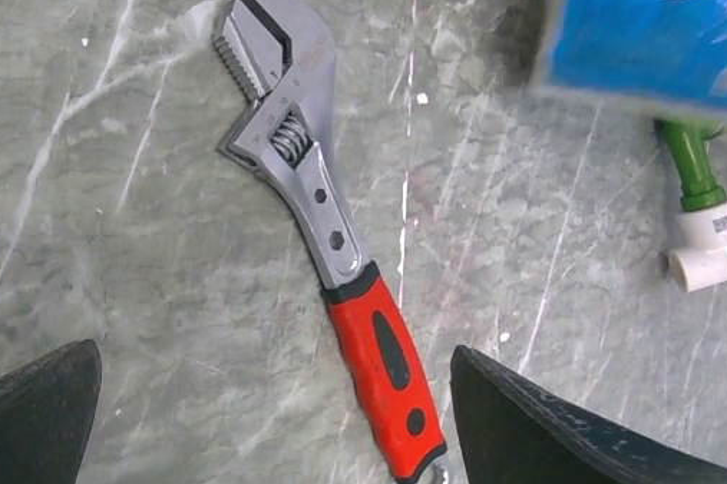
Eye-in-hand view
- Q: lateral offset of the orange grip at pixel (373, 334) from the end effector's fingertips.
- Right 4 cm
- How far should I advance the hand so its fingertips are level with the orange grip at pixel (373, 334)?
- ~8 cm
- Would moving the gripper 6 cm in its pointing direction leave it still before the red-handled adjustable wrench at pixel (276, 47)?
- Yes
